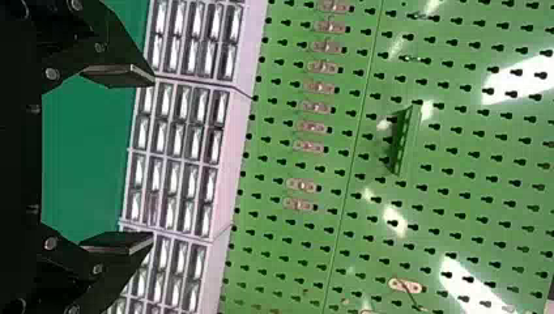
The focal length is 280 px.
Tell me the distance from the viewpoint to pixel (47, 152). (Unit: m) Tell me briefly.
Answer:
Close to 0.442 m.
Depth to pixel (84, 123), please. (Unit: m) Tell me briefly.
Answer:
Approximately 0.500 m.
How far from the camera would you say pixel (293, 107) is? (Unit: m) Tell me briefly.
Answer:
0.721 m, roughly.
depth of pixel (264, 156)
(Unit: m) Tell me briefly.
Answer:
Close to 0.748 m.
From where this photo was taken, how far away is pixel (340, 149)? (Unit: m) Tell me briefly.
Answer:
Roughly 0.708 m.
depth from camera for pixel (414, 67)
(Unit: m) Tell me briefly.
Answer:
About 0.673 m from the camera.
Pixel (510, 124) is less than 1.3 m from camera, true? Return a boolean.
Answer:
true
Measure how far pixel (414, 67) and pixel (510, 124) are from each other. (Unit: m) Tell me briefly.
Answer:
Approximately 0.255 m.
